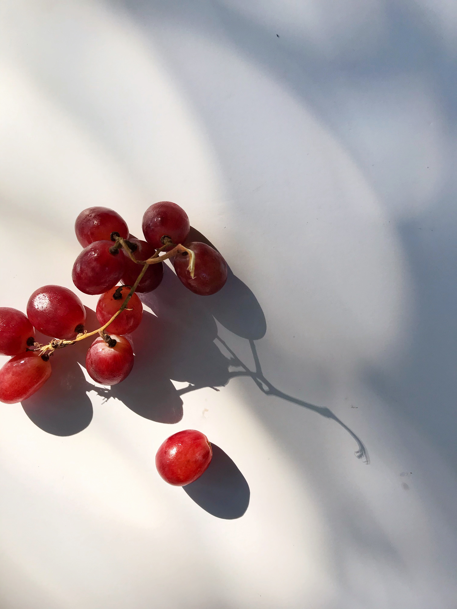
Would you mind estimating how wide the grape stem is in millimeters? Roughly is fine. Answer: 19 millimetres
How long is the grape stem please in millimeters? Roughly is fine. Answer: 64 millimetres
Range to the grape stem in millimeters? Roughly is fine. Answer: 185 millimetres
